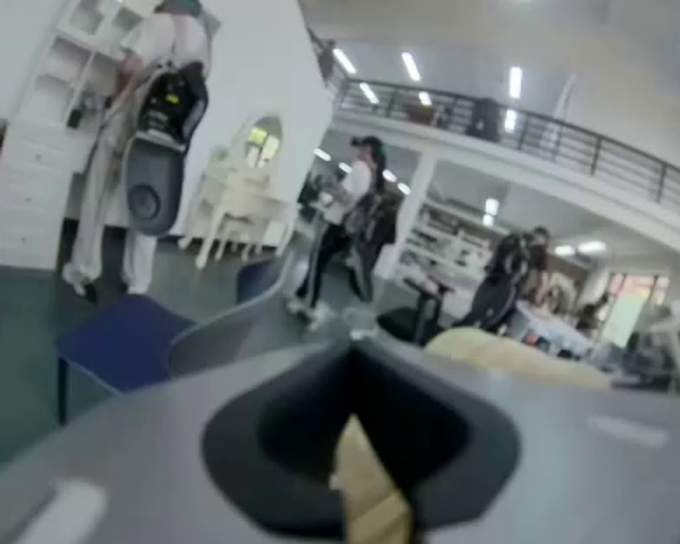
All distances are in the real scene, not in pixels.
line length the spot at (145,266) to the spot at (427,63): 7.07 m.
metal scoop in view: No.
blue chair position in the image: (145,341)
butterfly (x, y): No butterfly in view.
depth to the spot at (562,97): 3.83 m.
